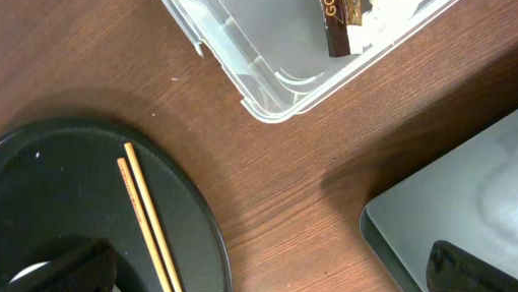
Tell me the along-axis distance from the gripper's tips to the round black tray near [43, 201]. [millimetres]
250 millimeters.
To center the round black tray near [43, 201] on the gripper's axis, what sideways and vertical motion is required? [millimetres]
273 millimeters to the left, 164 millimeters down.
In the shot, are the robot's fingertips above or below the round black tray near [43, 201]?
Below.
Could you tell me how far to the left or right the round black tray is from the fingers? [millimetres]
273 millimeters to the left.
